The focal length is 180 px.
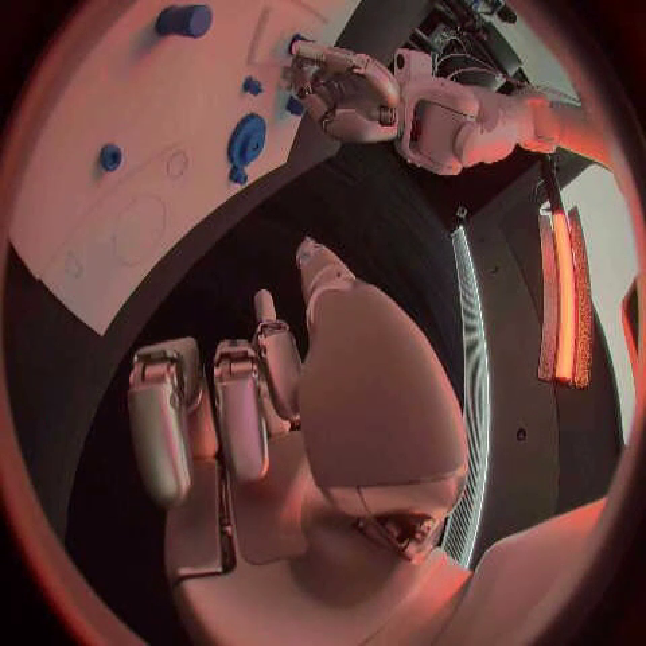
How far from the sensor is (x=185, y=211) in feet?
0.55

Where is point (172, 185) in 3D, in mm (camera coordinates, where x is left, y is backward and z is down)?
(146, -126, -111)

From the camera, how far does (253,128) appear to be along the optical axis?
161 mm

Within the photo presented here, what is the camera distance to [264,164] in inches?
10.46

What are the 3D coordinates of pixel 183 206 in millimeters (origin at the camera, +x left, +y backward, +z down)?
(157, -159, -109)

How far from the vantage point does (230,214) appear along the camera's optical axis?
0.937 ft

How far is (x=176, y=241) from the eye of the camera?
0.18 m

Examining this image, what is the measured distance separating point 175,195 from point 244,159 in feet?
0.31

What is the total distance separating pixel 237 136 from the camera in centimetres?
15.5

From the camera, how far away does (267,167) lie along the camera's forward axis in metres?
0.28

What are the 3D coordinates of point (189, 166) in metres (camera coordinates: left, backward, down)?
(0.133, -0.130, -0.129)

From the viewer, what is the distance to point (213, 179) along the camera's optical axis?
178mm

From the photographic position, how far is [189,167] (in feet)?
0.43
